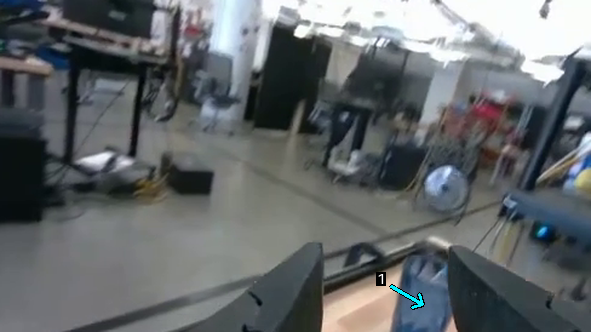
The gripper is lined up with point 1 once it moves 6.7 cm to the right and 22.3 cm down.
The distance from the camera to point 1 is 45.8 cm.
